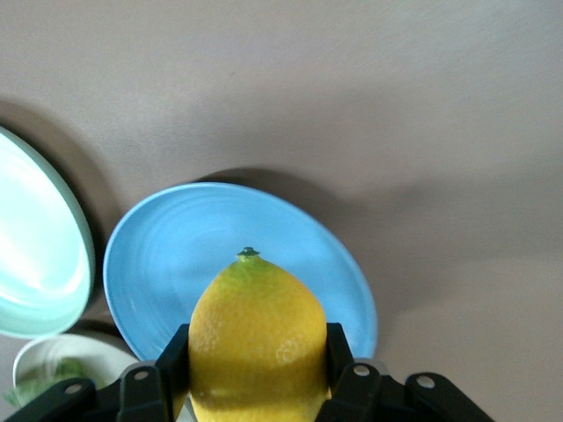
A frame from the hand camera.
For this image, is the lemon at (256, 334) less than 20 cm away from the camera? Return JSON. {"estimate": true}
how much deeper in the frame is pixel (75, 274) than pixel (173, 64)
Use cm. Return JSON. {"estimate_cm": 7.9}
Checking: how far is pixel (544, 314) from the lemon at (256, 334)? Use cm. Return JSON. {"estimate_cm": 20.2}
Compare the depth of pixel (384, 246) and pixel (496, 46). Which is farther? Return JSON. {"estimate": "pixel (384, 246)"}
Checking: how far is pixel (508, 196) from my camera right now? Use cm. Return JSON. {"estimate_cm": 19.7}
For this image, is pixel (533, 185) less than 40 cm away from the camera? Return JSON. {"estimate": true}
